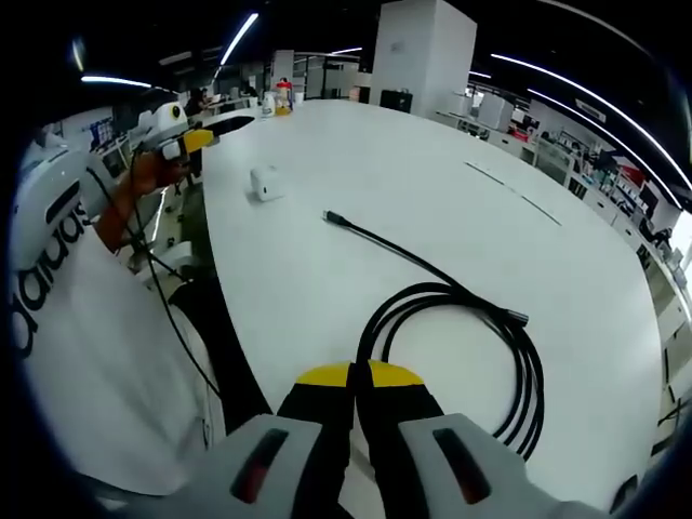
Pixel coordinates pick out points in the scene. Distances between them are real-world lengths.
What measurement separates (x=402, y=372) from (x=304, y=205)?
233mm

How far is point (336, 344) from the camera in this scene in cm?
15.1

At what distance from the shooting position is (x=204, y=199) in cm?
27.8

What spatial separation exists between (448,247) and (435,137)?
26.20 inches

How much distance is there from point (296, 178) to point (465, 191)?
289 mm

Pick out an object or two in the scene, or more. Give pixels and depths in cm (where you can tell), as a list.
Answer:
- charger adapter [264,182]: 25.7 cm
- black Type-C cable [496,310]

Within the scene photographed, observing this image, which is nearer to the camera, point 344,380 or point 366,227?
point 344,380

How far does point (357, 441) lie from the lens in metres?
0.103

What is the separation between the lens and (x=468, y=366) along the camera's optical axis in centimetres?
14.3

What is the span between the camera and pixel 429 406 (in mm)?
68

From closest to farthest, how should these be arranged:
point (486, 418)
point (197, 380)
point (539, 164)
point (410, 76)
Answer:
point (486, 418) < point (197, 380) < point (539, 164) < point (410, 76)

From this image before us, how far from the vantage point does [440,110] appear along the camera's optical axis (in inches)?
101.46

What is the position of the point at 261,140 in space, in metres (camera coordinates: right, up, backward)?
(-0.267, 0.338, -0.518)

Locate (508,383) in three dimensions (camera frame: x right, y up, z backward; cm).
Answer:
(11.7, -9.3, -13.0)

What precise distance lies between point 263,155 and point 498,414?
55.1 centimetres

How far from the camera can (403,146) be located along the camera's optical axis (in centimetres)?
53.1

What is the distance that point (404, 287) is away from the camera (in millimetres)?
195

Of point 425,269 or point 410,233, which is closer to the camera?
point 425,269
